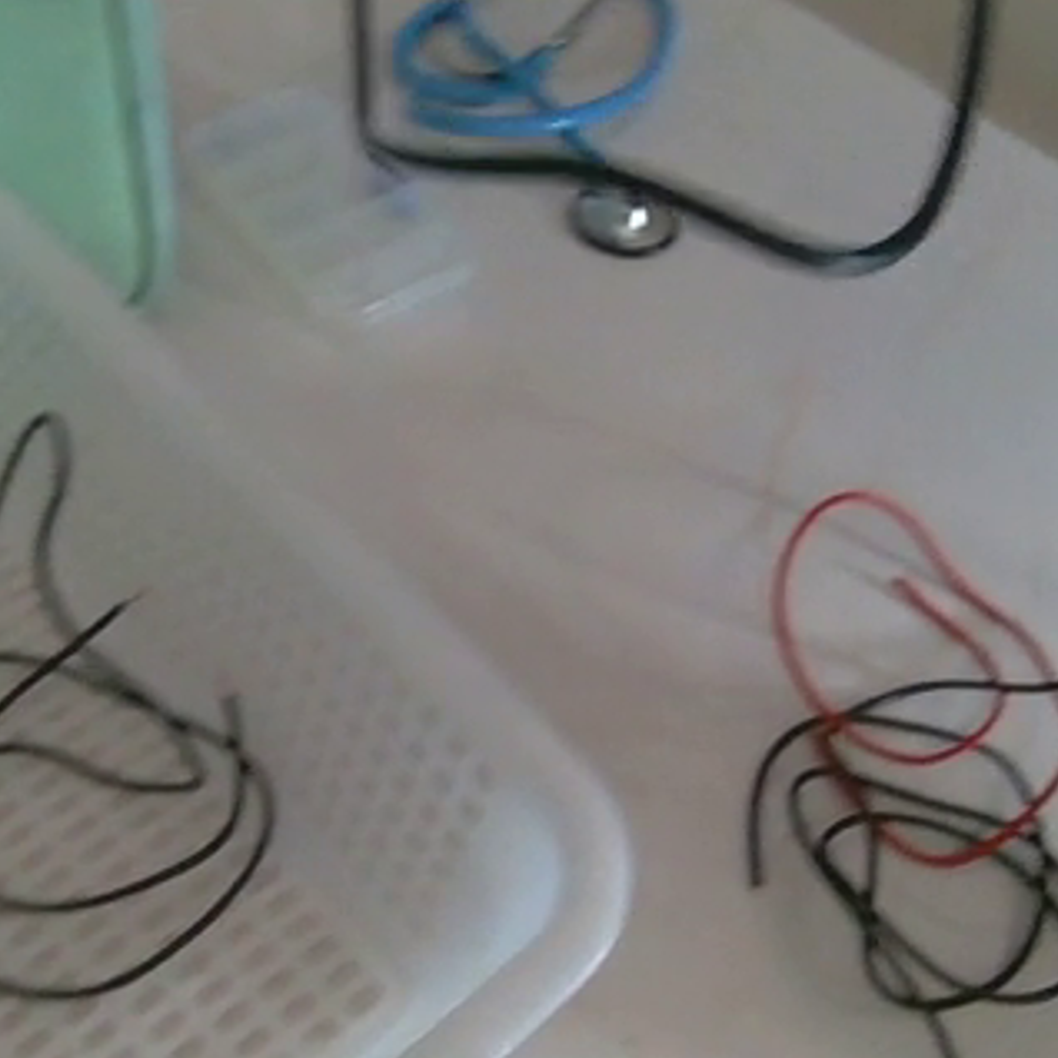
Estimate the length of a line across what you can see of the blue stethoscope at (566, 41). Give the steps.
True size ~ 13.0 cm
Endpoints: (394, 41), (677, 41)
Size in pixels = 677 - 394 = 283 px
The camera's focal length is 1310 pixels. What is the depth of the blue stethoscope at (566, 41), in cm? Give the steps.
Distance from the camera = focal length * true size / size in pixels = 1310 * 13.0 / 283 = 60.2 cm
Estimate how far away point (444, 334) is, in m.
0.51
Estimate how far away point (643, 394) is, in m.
0.50
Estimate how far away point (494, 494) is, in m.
0.47
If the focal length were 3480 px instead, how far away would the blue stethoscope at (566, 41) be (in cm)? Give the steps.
Distance from the camera = focal length * true size / size in pixels = 3480 * 13.0 / 283 = 159.9 cm
